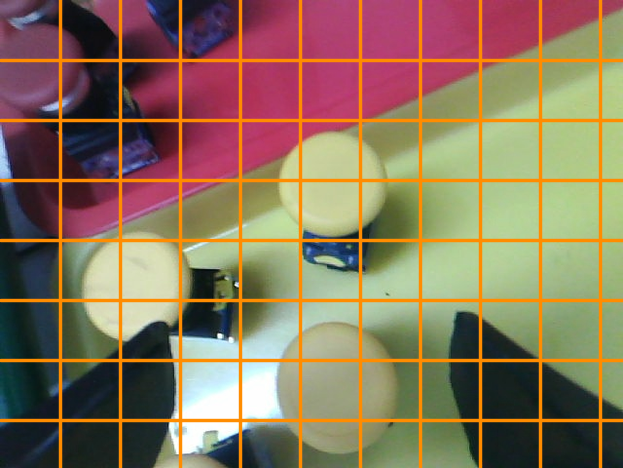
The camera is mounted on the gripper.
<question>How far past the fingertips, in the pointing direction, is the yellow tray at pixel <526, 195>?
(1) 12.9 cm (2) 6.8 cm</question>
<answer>1</answer>
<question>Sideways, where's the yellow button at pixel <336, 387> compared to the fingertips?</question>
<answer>Right by 0.6 cm.</answer>
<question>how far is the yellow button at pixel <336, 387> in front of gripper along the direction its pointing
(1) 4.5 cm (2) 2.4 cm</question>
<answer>2</answer>
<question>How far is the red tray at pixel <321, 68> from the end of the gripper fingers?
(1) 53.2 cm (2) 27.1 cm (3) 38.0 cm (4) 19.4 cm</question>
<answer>4</answer>
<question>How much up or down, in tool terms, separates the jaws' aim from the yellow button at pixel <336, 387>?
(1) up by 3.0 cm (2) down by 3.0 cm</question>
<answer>2</answer>
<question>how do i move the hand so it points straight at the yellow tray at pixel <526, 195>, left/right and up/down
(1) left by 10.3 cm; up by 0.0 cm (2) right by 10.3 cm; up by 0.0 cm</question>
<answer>2</answer>
